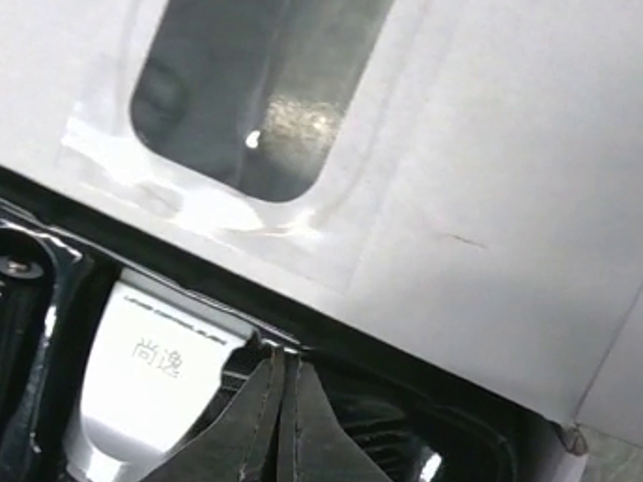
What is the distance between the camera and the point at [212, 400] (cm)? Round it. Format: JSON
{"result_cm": 19}
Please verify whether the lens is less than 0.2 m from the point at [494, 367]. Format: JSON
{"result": true}
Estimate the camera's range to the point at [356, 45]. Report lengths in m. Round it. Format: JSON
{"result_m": 0.16}
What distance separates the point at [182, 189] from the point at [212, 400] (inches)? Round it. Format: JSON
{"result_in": 2}
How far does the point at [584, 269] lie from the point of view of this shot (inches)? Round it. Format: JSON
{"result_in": 6}
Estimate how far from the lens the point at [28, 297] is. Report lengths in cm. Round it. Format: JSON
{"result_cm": 18}
